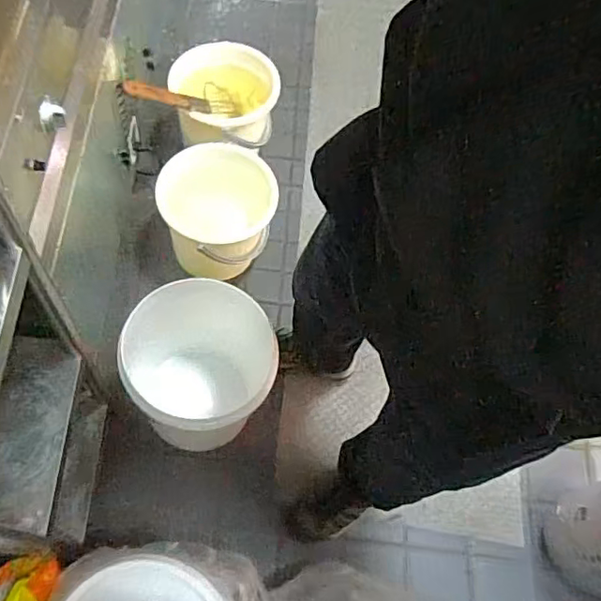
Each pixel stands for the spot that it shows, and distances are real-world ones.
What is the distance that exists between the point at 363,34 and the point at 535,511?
1.48 m

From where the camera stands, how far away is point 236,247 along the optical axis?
4.376 ft

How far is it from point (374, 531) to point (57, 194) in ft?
3.28

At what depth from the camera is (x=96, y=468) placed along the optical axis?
113.3 centimetres

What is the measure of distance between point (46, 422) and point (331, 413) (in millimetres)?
734

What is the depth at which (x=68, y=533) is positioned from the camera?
3.375 feet

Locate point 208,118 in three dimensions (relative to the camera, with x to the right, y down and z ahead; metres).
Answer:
(-0.240, -0.451, 1.432)

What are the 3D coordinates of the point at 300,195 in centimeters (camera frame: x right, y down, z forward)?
(-1.1, -29.4, 165.4)

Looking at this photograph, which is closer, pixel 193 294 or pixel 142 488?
pixel 142 488

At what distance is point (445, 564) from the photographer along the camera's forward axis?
1.26 meters

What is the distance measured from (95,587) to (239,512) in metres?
0.49

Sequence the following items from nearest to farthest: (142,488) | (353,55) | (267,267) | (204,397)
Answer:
(142,488), (204,397), (267,267), (353,55)

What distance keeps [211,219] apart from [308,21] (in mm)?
1096

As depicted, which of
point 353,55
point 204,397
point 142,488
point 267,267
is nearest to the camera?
point 142,488

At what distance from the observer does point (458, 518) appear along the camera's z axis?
131.6 cm

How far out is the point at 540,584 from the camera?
1242mm

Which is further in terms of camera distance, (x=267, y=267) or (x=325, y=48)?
(x=325, y=48)

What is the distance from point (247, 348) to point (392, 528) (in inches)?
21.99

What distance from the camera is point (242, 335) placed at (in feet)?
4.63

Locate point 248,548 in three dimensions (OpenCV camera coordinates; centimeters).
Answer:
(-11.7, 57.2, 119.9)

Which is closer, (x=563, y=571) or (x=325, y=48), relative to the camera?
(x=563, y=571)

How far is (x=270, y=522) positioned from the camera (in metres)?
1.25

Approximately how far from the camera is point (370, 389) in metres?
1.42
